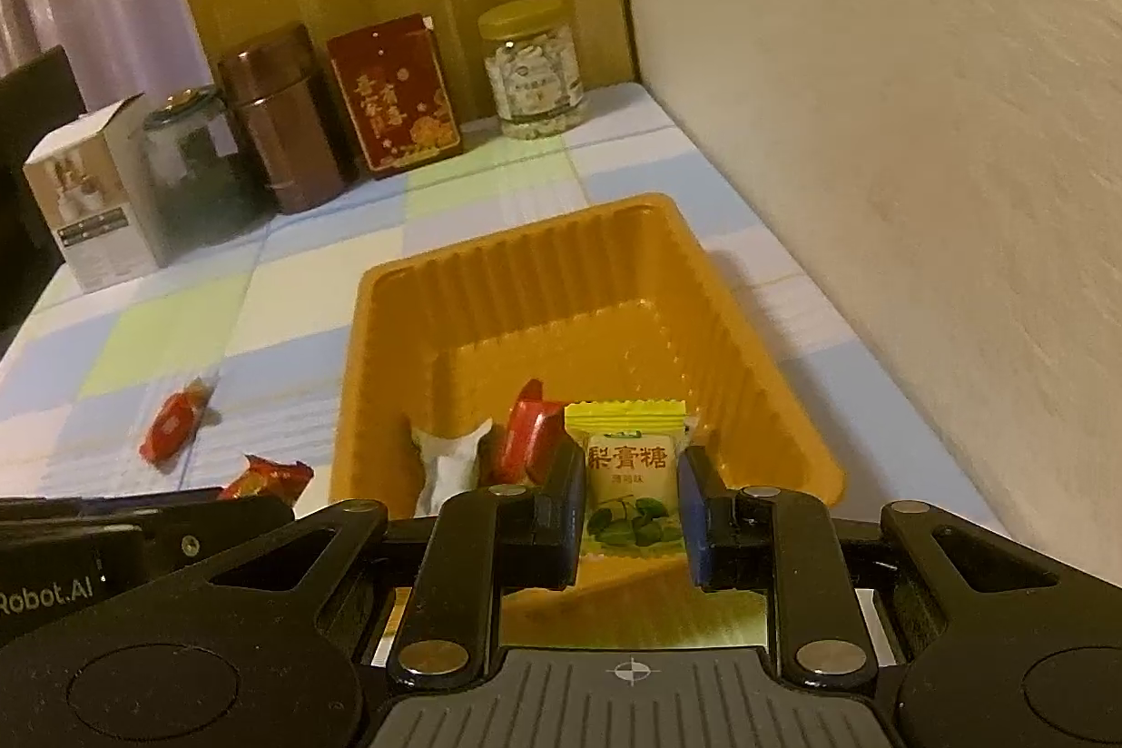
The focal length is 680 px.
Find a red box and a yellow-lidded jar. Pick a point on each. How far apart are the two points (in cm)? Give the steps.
Red box: at (397, 97), depth: about 66.5 cm
Yellow-lidded jar: at (533, 70), depth: about 67.8 cm
Offset in the image plane: about 14.7 cm
Depth offset = 67.8 - 66.5 = 1.3 cm
Distance = sqrt(offset in the image plane^2 + depth offset^2) = sqrt(14.7^2 + 1.3^2) = 14.8 cm
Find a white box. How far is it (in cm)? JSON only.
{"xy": [93, 191], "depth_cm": 57.4}
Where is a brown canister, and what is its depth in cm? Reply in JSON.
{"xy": [282, 114], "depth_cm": 63.5}
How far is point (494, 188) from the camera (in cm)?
65.0
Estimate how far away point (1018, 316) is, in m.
0.251
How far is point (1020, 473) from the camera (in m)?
0.268
